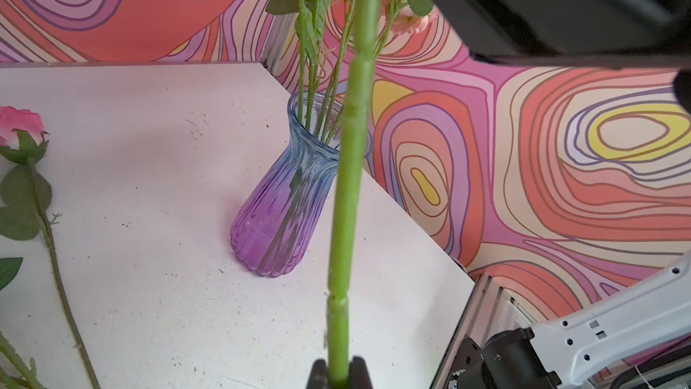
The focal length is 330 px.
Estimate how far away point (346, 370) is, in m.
0.085
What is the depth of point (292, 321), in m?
0.431
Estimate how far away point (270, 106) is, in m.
0.740
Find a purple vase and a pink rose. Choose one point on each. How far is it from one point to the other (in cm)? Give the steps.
Purple vase: at (276, 219), depth ≈ 39.4 cm
Pink rose: at (7, 119), depth ≈ 37.0 cm
Offset in the image plane ≈ 31.8 cm
Depth offset = 39.4 − 37.0 = 2.4 cm
Straight-line distance = √(offset in the image plane² + depth offset²) = √(31.8² + 2.4²) = 31.9 cm
